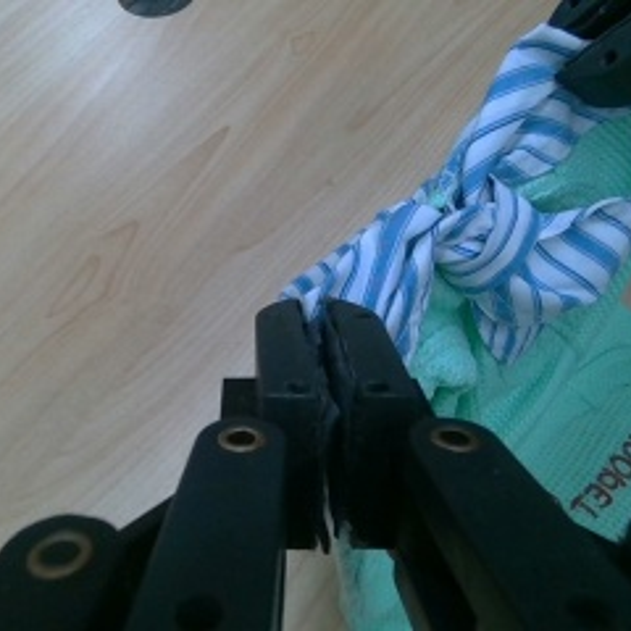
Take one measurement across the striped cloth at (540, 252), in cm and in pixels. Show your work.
Actual size ≈ 4.1 cm
Edge pixels: (448, 166), (592, 301)
Size in pixels = √((592 − 448)² + (301 − 166)²) = 197 px
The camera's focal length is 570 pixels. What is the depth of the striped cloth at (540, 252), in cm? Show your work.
Distance = focal length × actual size / size in pixels = 570 × 4.1 / 197 = 11.9 cm
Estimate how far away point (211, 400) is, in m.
0.24
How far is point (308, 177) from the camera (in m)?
0.28
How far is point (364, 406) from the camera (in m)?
0.07
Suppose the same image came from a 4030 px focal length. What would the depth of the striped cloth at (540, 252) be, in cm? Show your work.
Distance = focal length × actual size / size in pixels = 4030 × 4.1 / 197 = 83.9 cm
